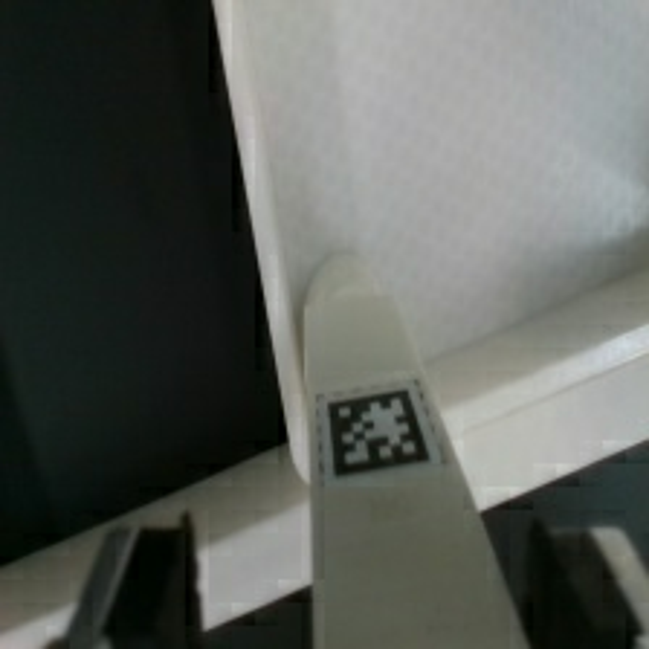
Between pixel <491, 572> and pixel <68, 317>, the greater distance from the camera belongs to pixel <68, 317>.
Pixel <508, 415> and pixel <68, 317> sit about 0.17 metres from each other.
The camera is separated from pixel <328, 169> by 0.17 metres.
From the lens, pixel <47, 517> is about 0.20 metres away.
